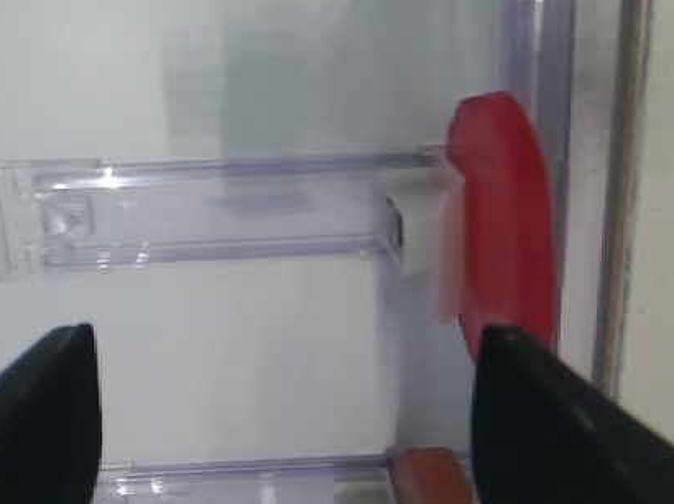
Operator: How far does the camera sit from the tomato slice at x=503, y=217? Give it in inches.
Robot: Somewhere near 7.8 inches.
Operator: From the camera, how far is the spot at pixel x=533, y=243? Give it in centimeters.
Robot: It's roughly 19.0 centimeters from the lens.
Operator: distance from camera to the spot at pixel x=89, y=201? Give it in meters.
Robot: Its depth is about 0.257 meters.
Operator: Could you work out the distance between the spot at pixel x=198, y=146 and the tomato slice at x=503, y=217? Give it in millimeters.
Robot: approx 105 millimeters
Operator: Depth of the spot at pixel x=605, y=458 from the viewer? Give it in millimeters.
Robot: I'd estimate 85 millimeters.
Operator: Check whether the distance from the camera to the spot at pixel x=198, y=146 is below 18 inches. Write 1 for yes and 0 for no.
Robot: 1
